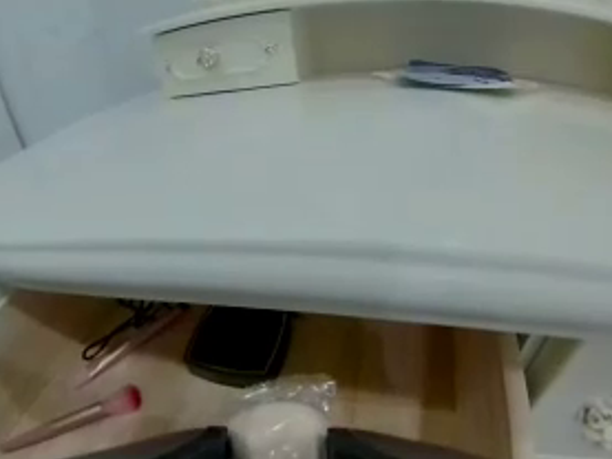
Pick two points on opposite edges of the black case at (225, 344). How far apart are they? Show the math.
Actual size: about 7.0 cm
Edges: (193, 340), (285, 353)
Size in the image = sqrt((285 - 193)^2 + (353 - 340)^2) = 93 px
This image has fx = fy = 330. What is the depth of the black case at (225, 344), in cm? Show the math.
Distance from the camera = focal length * actual size / size in the image = 330 * 7.0 / 93 = 24.8 cm
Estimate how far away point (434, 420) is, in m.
0.18
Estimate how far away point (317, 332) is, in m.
0.25
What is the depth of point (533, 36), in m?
0.28
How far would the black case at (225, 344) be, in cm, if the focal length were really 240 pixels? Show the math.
Distance from the camera = focal length * actual size / size in the image = 240 * 7.0 / 93 = 18.1 cm
